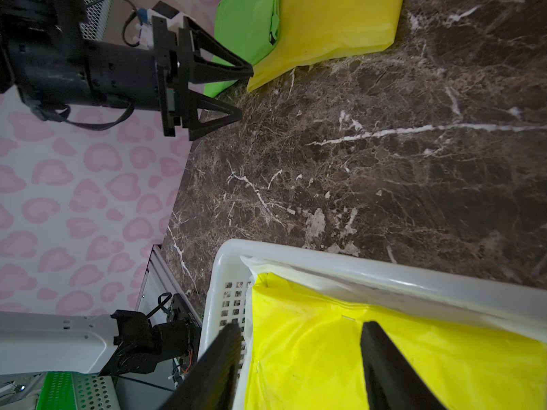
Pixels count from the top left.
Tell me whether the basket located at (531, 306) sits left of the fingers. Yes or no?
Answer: no
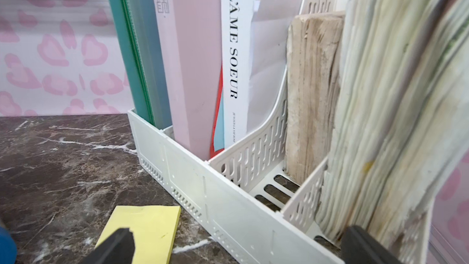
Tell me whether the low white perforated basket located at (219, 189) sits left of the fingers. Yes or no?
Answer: yes
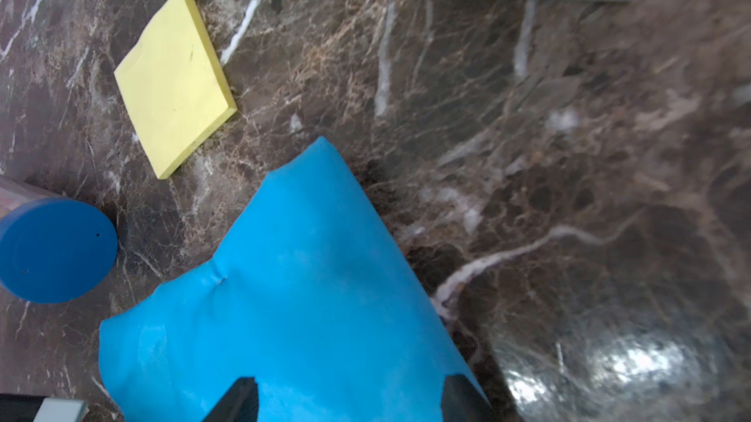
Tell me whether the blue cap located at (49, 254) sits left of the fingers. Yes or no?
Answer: yes
